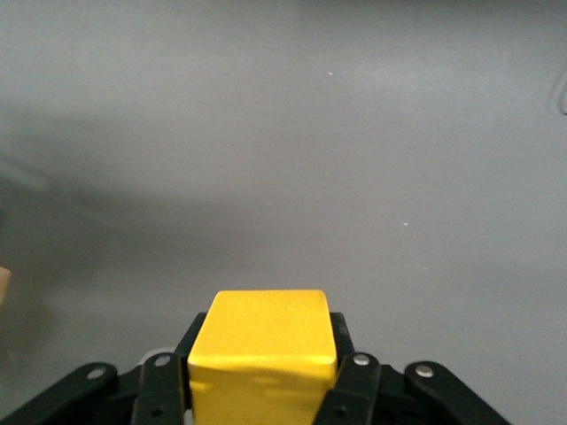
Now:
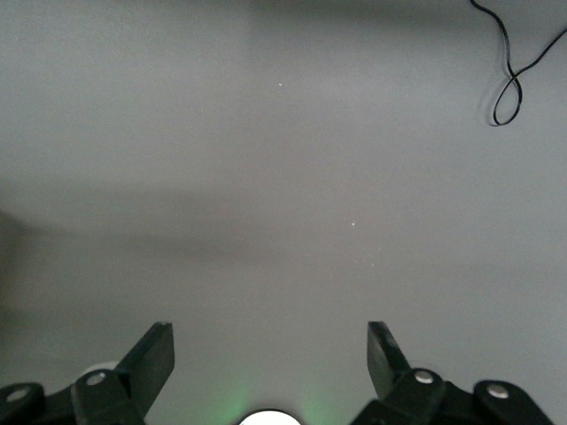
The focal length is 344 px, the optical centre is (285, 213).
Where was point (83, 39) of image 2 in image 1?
[126, 30]
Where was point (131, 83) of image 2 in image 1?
[173, 75]
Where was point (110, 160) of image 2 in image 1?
[149, 156]
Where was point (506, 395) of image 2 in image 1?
on the gripper
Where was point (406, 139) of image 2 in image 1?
[466, 131]
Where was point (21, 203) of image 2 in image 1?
[60, 200]
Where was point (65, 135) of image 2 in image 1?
[104, 129]
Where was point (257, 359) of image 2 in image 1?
hidden
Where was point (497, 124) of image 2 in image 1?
out of view
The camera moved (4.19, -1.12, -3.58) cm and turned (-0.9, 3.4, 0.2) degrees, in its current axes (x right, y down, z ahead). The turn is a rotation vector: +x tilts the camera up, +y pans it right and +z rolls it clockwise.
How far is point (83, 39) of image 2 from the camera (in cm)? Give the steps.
Match in image 1: (126, 30)
Lens distortion: small
Without the rotation = (126, 30) rotated by (0.9, -3.4, -0.2) degrees = (98, 18)
Parallax in y = 18 - 39 = -21 px
Pixels from centre = 18 - 213 = -195 px
Depth = (focal length * move down - pixels from centre * move ahead) / parallax = (344 * (-1.12) - (-195) * (-3.58)) / (-21) = (-385.28 - 698.1) / (-21) = -1083.38 / (-21) = 51.6 cm
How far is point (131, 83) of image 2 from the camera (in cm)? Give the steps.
Match in image 1: (173, 75)
Lens distortion: small
Without the rotation = (173, 75) rotated by (0.9, -3.4, -0.2) degrees = (149, 66)
Parallax in x = 149 - 131 = 18 px
Pixels from centre = 149 - 285 = -136 px
Depth = (focal length * move right - pixels from centre * move ahead) / parallax = (344 * 4.19 - (-136) * (-3.58)) / 18 = (1441.36 - 486.88) / 18 = 954.48 / 18 = 53.0 cm
